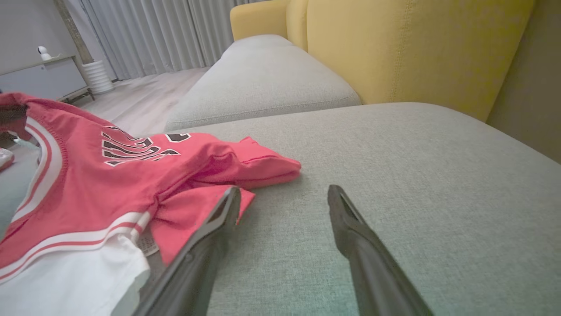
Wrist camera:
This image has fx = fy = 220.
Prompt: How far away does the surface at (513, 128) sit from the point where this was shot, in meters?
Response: 0.488

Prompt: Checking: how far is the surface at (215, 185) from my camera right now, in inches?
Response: 7.0

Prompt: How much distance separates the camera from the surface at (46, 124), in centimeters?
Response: 23.5

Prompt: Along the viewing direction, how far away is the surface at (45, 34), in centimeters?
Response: 219.5

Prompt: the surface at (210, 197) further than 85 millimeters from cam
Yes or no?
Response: yes

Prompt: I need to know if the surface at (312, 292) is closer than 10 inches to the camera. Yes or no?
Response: yes

